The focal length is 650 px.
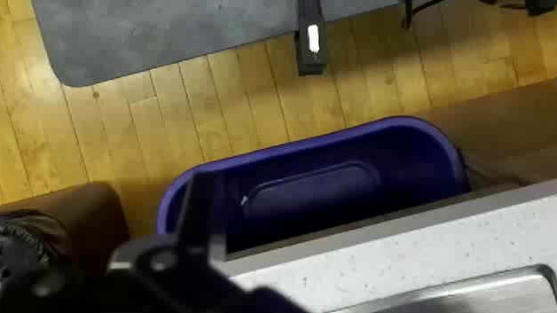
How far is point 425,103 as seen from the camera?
129.5 centimetres

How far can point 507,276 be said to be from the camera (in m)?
0.438

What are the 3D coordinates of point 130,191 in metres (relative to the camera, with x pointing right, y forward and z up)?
(-0.300, 1.318, -0.069)

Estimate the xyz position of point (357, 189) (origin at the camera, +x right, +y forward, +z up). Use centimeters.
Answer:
(11.8, 96.8, -4.8)

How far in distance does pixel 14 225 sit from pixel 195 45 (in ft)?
1.649

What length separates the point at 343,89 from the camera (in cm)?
128.9

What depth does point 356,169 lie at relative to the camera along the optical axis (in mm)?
966

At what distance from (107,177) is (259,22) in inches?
36.21

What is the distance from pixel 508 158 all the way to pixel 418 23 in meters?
0.604

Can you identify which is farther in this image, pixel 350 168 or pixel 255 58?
pixel 255 58

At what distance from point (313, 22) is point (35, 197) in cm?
95.2

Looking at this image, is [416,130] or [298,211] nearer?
[416,130]

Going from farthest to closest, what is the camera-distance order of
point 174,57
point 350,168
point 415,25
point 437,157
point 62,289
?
1. point 415,25
2. point 350,168
3. point 437,157
4. point 174,57
5. point 62,289

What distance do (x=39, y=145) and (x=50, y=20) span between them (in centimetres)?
89.9

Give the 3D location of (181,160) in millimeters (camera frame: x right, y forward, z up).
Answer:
(-197, 1310, -8)

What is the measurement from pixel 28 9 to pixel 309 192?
0.707 m

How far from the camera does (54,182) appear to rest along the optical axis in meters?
1.315

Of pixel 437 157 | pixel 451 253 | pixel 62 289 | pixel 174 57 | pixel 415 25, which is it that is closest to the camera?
pixel 62 289

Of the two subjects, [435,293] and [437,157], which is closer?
[435,293]

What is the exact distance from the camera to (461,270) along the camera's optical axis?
440mm

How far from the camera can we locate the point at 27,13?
1.266 meters

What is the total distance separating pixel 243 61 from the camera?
128.0cm

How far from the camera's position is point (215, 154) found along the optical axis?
1.309m
